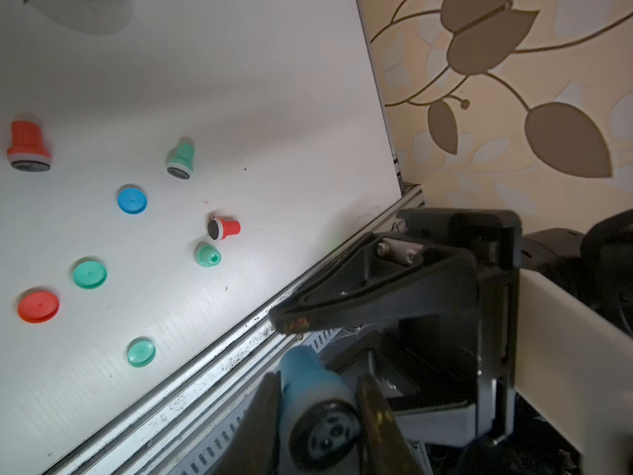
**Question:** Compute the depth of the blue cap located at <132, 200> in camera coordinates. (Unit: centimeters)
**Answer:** 28.7 centimeters

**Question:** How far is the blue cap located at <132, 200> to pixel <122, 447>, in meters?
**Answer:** 0.250 meters

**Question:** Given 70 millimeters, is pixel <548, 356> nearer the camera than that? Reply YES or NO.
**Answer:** NO

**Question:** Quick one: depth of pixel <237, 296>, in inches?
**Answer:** 14.4 inches

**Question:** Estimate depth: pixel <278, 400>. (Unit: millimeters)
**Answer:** 82 millimeters

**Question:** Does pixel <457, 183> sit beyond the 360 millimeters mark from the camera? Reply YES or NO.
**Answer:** YES

